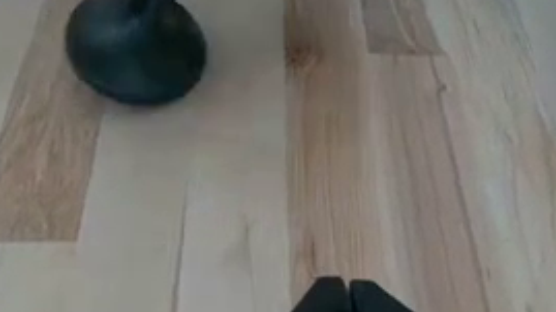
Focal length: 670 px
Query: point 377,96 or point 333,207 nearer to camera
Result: Point 333,207
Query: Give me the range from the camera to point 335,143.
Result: 31.0 centimetres
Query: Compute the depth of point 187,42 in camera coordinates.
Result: 32.4 centimetres
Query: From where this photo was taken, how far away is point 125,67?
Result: 31.1 centimetres
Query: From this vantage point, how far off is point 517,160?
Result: 30.4 centimetres
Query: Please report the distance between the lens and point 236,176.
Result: 29.7 centimetres
